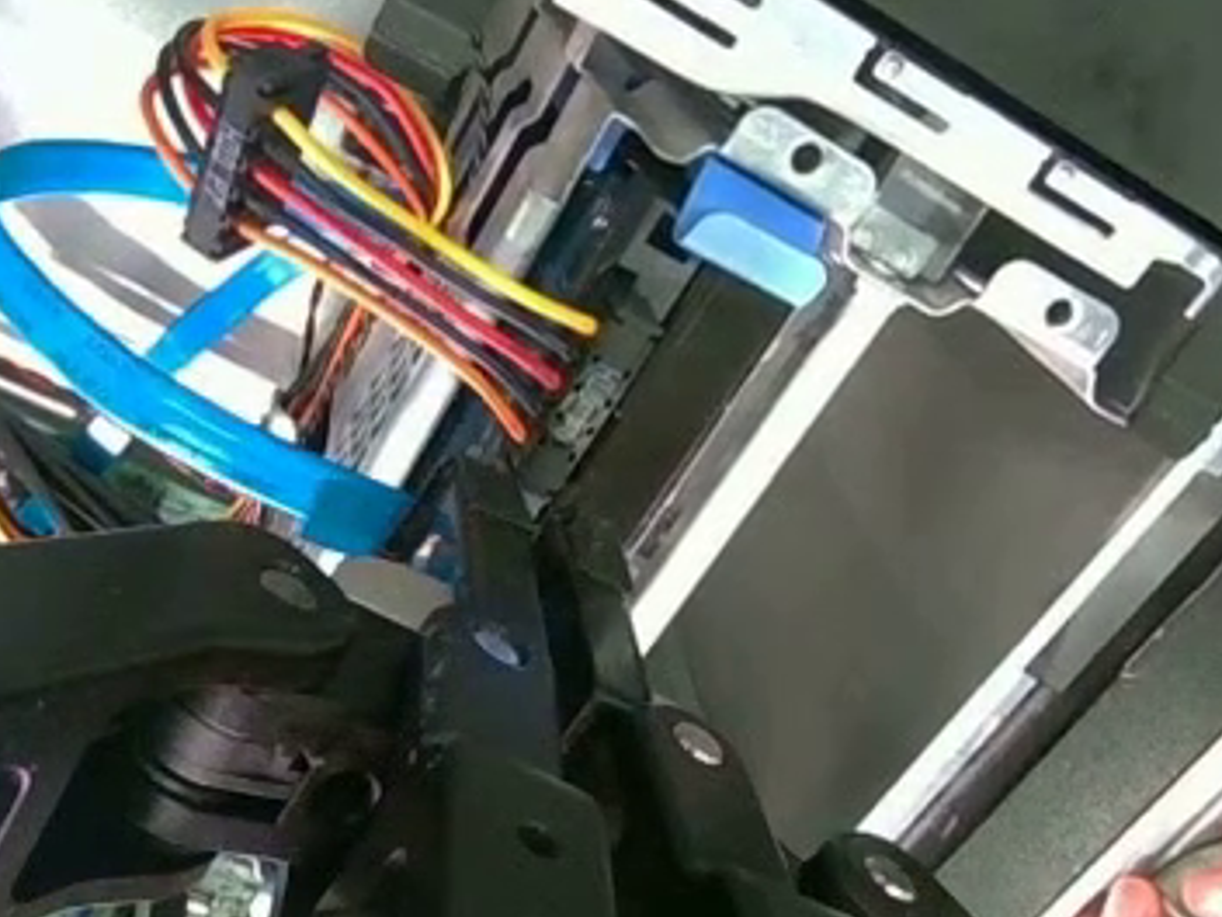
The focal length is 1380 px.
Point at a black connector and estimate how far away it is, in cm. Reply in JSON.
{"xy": [269, 81], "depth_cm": 15.0}
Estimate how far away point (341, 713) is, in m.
0.111
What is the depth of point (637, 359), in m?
0.154
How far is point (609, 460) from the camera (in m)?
0.171
